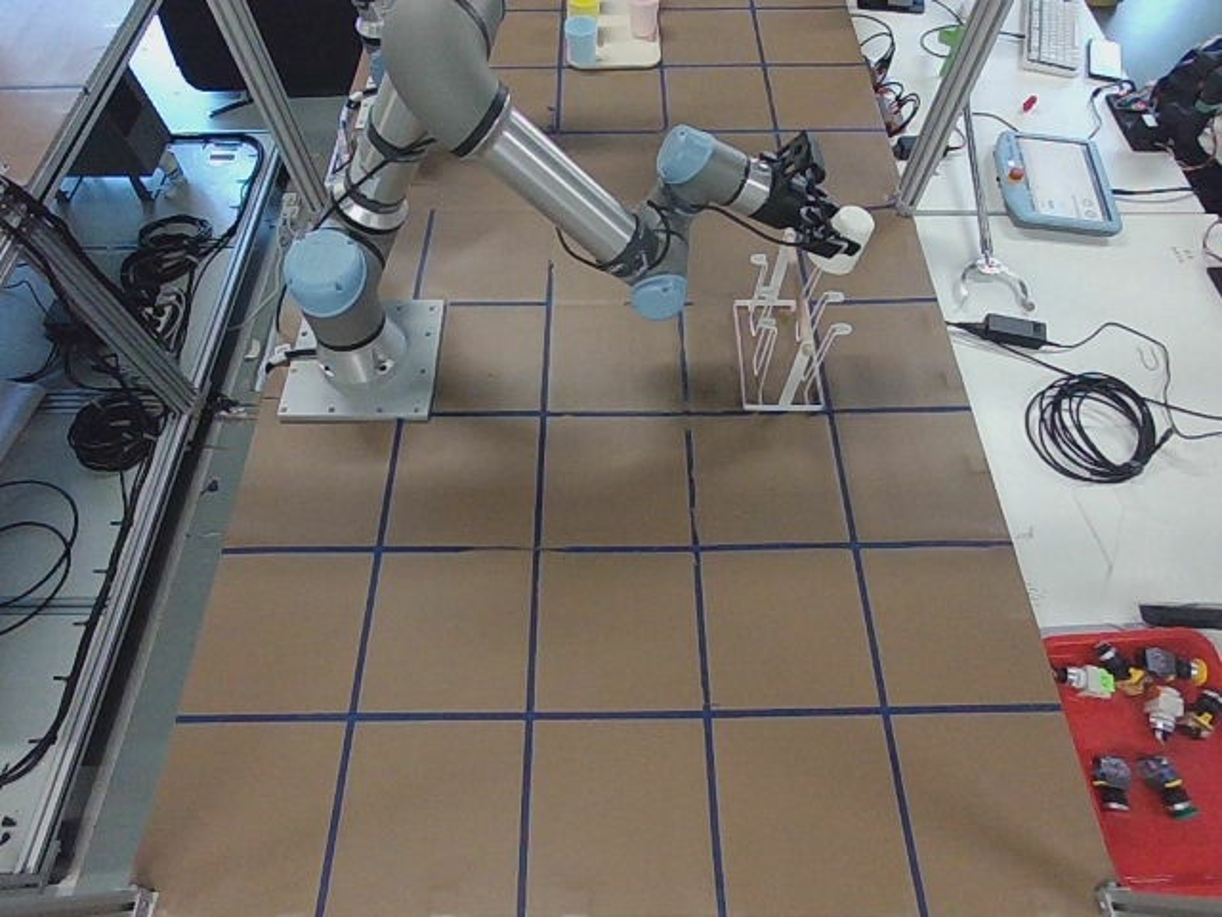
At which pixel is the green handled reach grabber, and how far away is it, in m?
(986, 262), 1.417 m
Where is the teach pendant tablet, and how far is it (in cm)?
(1045, 182), 151.8 cm
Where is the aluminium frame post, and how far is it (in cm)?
(978, 39), 110.0 cm
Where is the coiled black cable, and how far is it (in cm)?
(1058, 440), 122.7 cm
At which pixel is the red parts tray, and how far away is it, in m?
(1144, 703), 1.000 m
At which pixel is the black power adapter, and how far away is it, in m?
(1026, 331), 1.332 m
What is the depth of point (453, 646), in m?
0.989
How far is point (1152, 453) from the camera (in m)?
1.209
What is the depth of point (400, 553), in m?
1.059
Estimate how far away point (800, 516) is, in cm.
108.3
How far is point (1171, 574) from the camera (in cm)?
110.6
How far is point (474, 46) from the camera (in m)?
0.757
